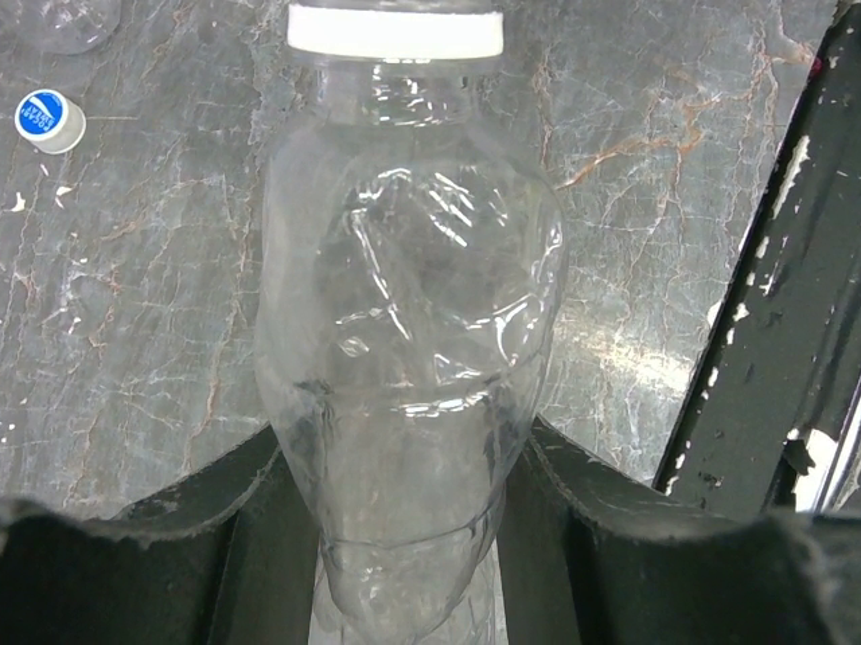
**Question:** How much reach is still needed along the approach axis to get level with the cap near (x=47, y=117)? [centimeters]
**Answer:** 19.4 cm

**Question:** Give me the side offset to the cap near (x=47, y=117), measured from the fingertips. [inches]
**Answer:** Left by 7.5 in

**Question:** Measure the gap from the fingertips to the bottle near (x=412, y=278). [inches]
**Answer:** 3.0 in

